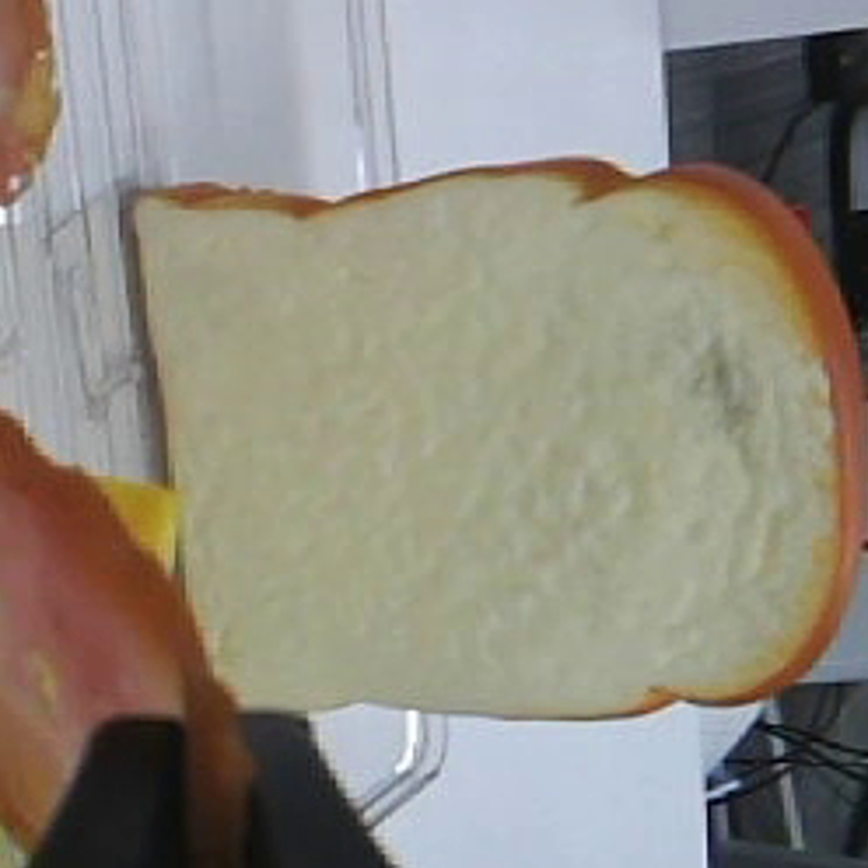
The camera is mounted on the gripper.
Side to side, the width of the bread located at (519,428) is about 13 centimetres.
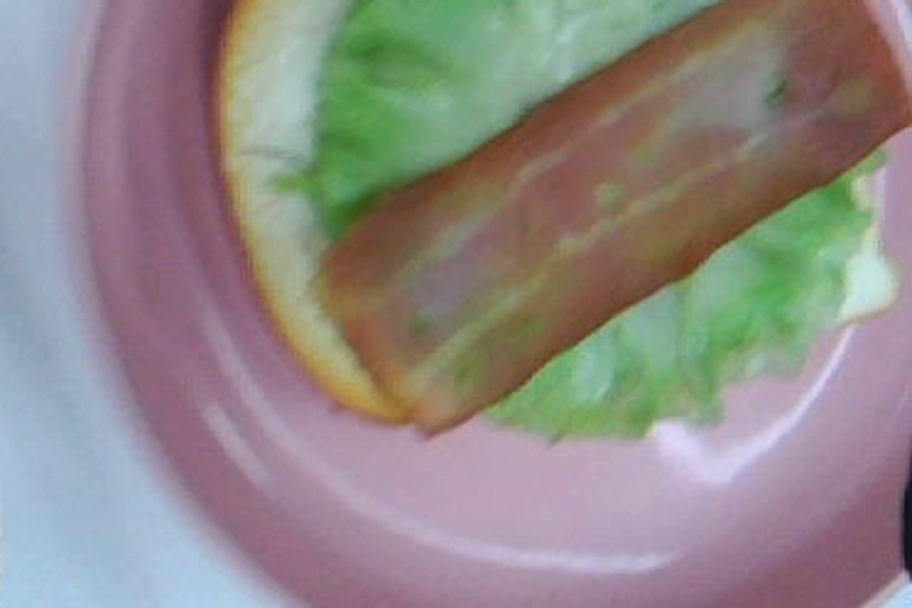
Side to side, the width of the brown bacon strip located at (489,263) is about 4 centimetres.
